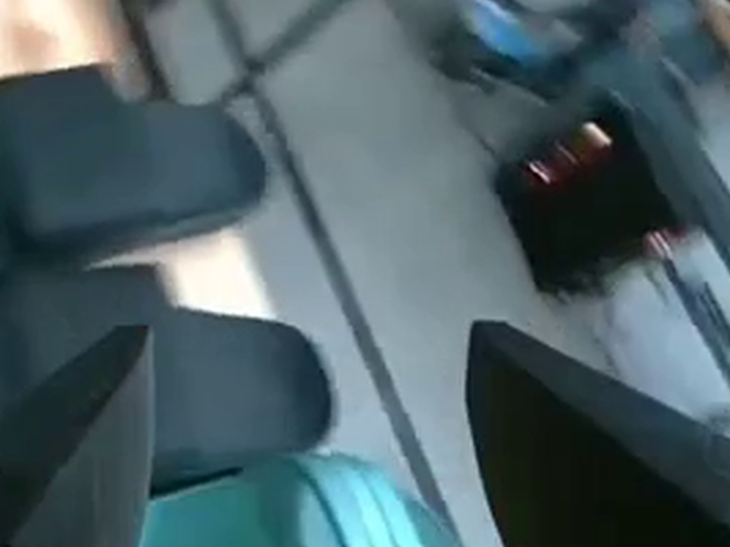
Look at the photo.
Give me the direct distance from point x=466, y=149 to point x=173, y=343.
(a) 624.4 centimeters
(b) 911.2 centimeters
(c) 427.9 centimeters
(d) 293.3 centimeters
d
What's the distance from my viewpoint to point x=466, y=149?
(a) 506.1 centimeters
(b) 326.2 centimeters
b
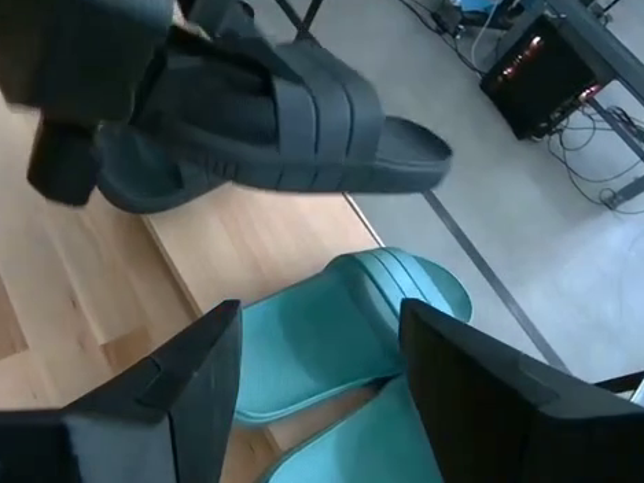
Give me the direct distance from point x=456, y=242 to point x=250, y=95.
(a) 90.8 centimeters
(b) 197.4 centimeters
b
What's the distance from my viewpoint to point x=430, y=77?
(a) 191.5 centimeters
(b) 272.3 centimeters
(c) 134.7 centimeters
b
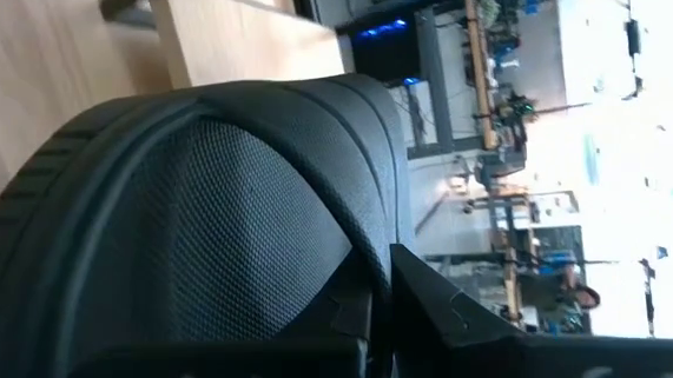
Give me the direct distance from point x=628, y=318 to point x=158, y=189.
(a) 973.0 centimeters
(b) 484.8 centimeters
b
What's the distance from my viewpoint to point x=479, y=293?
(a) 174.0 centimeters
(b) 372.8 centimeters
b
